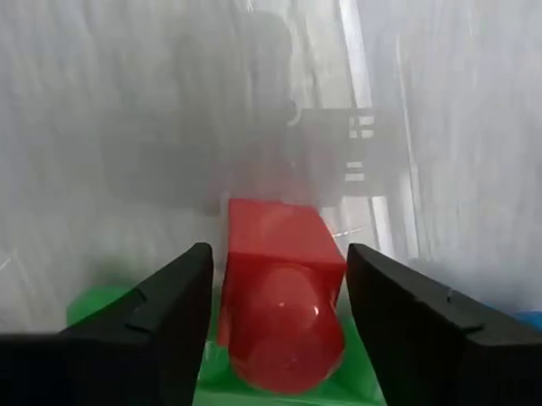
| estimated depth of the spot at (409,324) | 8 cm |
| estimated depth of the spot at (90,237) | 14 cm |
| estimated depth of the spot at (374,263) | 9 cm |
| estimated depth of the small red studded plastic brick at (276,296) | 9 cm |
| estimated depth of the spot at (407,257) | 16 cm |
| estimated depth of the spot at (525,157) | 15 cm |
